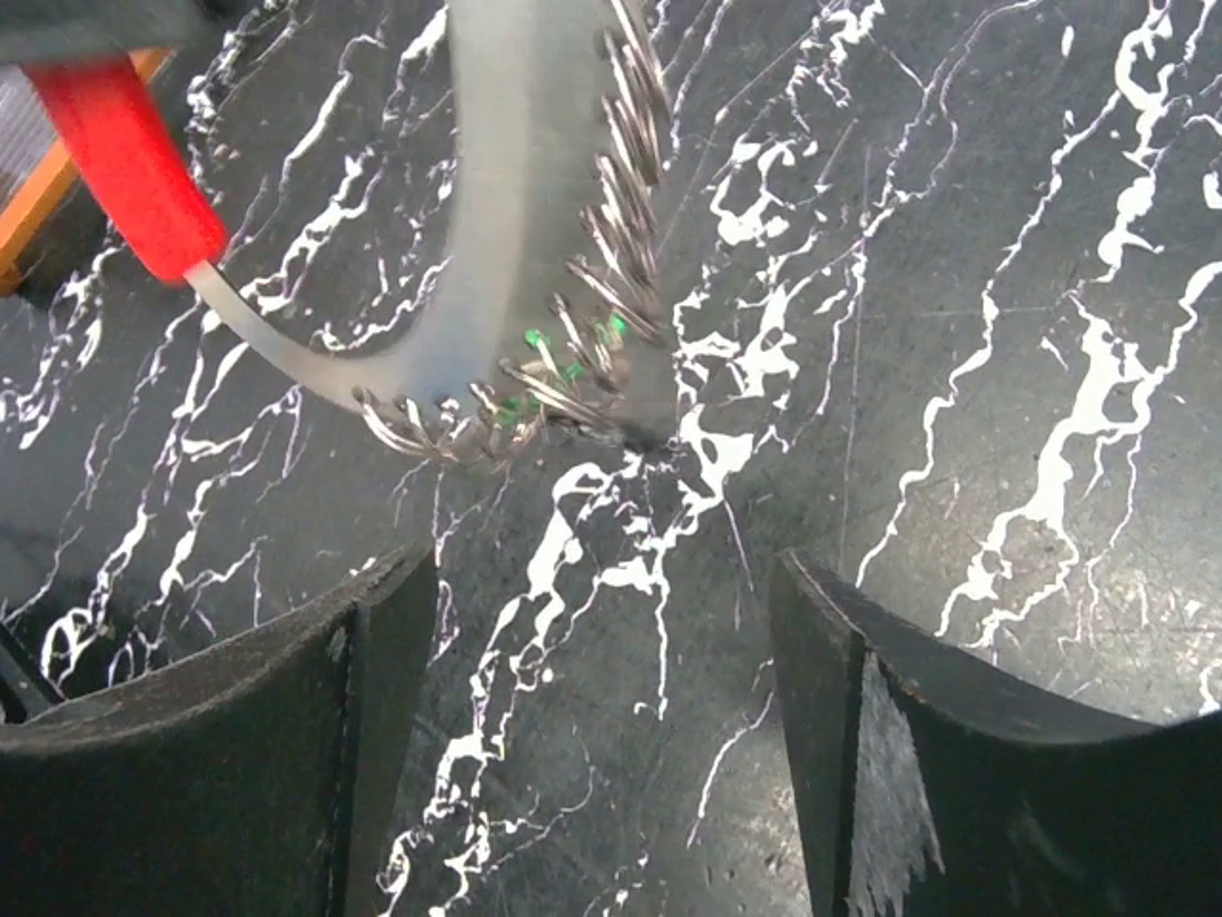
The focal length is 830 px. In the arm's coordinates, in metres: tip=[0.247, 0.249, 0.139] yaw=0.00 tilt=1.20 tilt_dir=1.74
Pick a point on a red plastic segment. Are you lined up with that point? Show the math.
Red plastic segment: at (96, 96)
Spot straight below the gripper: (770, 627)
Offset right in the picture ≈ -0.048 m
Offset up in the picture ≈ 0.062 m
Picture right, in the arm's axes = (cos(yaw), sin(yaw)) = (cos(0.00), sin(0.00)) = (1.000, 0.000)
Picture up, in the arm's axes = (-sin(yaw), cos(yaw)) = (0.000, 1.000)
Move = offset right × picture right + offset up × picture up = -0.048 × (1.000, 0.000) + 0.062 × (0.000, 1.000) = (-0.048, 0.062) m
Goal = tip + move = (0.247, 0.249) + (-0.048, 0.062) = (0.199, 0.311) m
Length of the move = √((-0.048)² + 0.062²) = 0.078 m
Lined up (within 0.02 m)? 0.078 ≥ 0.02, so no
